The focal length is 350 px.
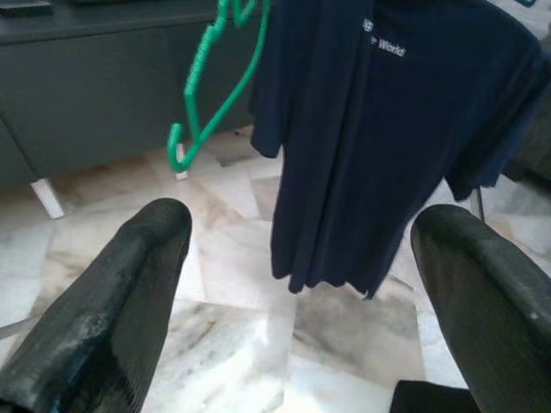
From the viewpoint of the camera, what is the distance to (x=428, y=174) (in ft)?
1.62

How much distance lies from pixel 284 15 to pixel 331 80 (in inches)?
3.82

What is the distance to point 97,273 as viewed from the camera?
0.07 meters

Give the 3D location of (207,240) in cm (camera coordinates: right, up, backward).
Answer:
(-20.2, -9.1, -97.2)

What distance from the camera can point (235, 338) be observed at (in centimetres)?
78.8

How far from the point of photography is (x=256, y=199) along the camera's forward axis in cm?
110.3

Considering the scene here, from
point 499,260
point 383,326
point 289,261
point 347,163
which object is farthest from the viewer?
point 383,326

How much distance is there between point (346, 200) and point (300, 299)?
1.285ft

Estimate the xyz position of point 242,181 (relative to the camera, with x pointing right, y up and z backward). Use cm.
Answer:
(-12.5, 9.1, -115.9)

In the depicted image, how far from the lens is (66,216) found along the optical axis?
99.1 cm

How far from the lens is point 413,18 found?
0.38 m

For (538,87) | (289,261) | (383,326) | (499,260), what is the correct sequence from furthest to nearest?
(383,326), (289,261), (538,87), (499,260)

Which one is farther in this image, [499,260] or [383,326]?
[383,326]

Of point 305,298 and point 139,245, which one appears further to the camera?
point 305,298

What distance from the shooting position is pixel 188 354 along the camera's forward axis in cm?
75.4

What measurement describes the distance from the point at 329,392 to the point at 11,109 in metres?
0.88

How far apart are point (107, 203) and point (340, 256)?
0.75m

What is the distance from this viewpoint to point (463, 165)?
48.2 centimetres

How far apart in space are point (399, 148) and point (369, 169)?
5.4 centimetres

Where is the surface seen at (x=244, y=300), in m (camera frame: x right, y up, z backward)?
(-0.086, -0.229, -0.854)

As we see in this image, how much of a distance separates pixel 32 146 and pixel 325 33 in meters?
0.70

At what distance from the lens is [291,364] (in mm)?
758

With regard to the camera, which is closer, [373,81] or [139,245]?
[139,245]
